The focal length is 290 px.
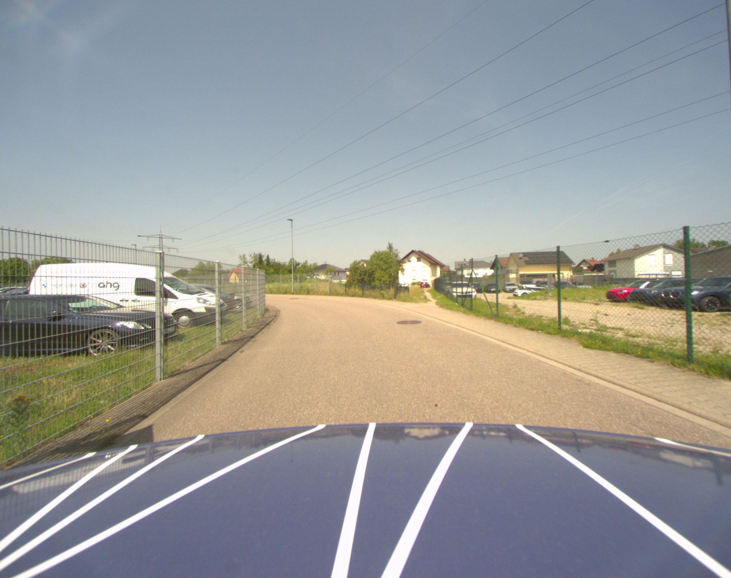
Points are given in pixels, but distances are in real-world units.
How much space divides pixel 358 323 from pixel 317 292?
1721 cm

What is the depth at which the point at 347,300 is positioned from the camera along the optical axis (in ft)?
70.9

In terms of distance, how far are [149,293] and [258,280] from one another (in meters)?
7.50

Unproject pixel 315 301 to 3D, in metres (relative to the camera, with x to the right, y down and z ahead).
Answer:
(-3.78, 0.89, 21.98)

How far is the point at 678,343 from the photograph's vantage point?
779 cm

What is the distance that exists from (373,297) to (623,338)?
47.6 feet

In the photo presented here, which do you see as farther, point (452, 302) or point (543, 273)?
point (543, 273)

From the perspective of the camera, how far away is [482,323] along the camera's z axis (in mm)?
9462

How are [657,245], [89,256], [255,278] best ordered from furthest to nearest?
1. [657,245]
2. [255,278]
3. [89,256]

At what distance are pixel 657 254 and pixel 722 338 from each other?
58422 mm

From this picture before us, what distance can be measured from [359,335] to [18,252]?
6.82 meters

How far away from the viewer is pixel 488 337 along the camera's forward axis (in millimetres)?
7376

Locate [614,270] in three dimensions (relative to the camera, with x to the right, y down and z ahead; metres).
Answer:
(49.86, -3.78, 55.74)

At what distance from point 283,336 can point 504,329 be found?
6646 millimetres

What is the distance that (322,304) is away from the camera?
19074 millimetres

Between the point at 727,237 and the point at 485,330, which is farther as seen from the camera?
the point at 485,330

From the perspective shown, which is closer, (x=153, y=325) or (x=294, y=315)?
(x=153, y=325)

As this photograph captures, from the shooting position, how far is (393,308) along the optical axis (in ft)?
50.6

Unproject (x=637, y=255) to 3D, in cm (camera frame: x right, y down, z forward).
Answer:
(4844, -602, 4954)

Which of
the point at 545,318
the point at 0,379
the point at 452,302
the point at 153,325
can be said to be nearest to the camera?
the point at 153,325

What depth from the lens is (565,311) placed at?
1497 centimetres

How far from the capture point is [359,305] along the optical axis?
57.5ft

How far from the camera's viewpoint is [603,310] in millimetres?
14933
